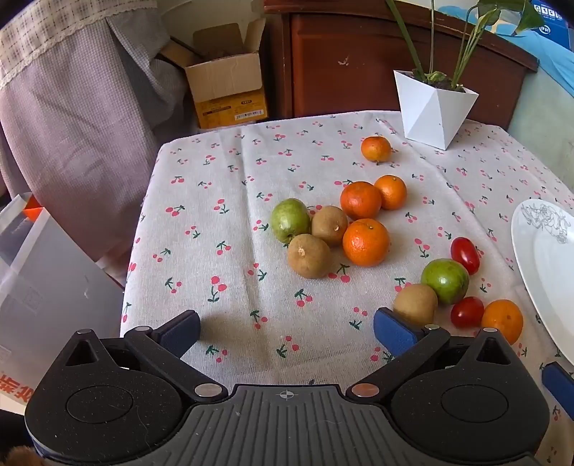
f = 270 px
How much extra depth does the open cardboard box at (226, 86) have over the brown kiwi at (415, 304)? 24.3 centimetres.
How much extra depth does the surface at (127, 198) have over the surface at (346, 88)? 8.7 centimetres.
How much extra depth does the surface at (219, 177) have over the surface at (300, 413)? 19.1 centimetres.
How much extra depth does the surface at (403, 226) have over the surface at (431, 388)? 14.6 centimetres.
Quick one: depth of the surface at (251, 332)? 15.0 centimetres.
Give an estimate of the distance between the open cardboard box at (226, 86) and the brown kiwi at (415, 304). 42.3 centimetres.
